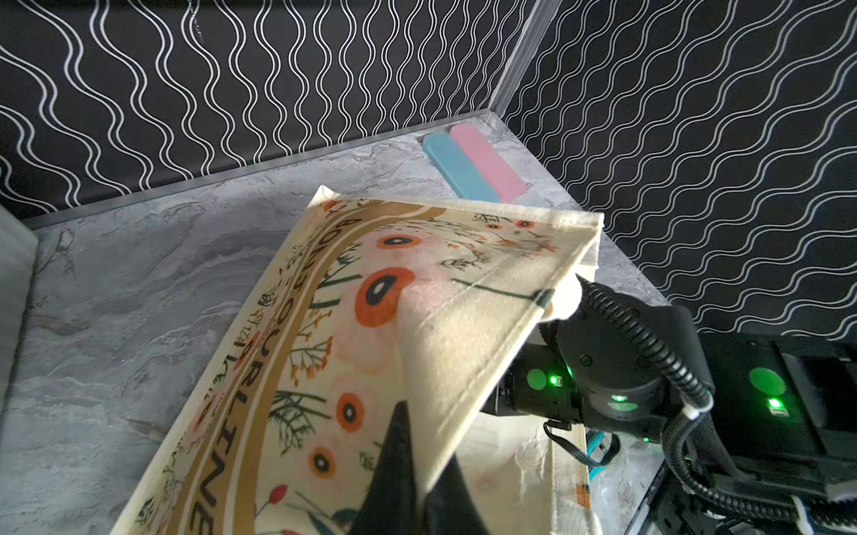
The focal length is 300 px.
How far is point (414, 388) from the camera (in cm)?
9.0
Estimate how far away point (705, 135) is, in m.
0.52
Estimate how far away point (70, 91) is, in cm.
34.0
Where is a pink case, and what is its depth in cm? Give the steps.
Position in the image: (489, 162)
Edge pixels: (459, 124), (517, 196)
Span in the image = √((517 - 459)² + (196 - 124)²) = 92 px
True span ≈ 21.3 cm
Distance = focal length · true span / span in the image = 300 · 21.3 / 92 = 69.5 cm
